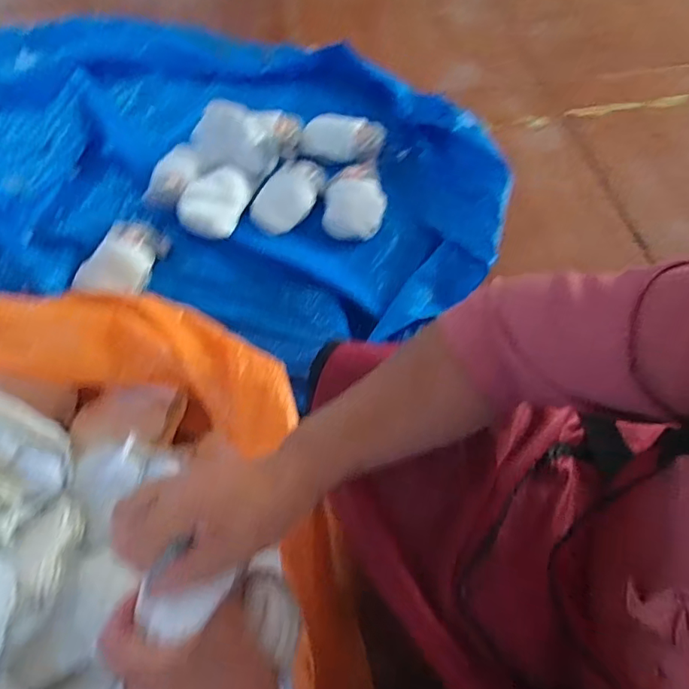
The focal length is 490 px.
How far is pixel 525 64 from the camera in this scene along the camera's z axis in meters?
1.298

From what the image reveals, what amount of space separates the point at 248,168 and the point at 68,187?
40.2 cm

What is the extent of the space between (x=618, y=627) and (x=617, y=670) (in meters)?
0.020

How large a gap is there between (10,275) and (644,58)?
1.592m

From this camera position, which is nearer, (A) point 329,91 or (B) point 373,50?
(A) point 329,91

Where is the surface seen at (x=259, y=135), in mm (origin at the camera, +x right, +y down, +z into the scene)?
(-185, -452, 1063)

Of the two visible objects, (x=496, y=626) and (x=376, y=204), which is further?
(x=376, y=204)

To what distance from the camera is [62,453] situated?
645 millimetres

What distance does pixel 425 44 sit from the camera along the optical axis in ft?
4.876

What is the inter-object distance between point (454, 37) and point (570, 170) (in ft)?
2.176

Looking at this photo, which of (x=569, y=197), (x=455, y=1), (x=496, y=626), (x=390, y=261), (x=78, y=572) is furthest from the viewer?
(x=455, y=1)

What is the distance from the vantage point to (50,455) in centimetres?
64.0

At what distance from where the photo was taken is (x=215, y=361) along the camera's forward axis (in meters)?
0.689

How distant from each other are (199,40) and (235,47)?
88 mm

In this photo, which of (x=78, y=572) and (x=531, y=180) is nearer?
(x=78, y=572)

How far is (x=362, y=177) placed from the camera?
101.1cm

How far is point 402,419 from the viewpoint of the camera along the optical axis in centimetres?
36.2

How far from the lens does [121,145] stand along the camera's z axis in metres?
1.137

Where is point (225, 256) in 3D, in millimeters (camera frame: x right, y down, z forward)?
(-235, -174, 967)

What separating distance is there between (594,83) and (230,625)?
145.3 cm

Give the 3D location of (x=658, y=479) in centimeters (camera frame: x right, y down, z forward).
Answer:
(16.9, 7.3, 26.4)

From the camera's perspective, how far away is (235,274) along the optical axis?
0.948 meters

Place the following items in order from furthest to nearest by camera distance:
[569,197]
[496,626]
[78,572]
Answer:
[569,197]
[78,572]
[496,626]
